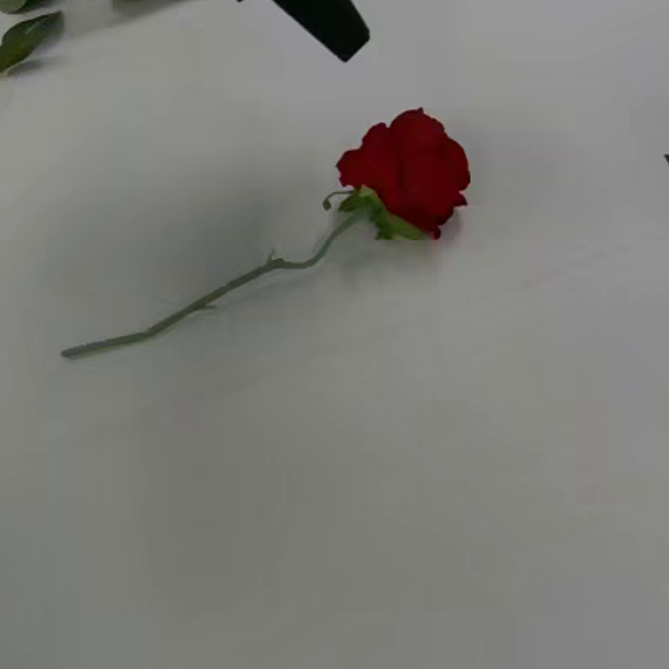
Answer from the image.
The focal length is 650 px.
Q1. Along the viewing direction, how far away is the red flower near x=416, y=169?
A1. Depth: 16.2 inches.

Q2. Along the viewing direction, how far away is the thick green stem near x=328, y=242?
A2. Depth: 18.5 inches.

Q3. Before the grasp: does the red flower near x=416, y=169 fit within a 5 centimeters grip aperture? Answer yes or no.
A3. No

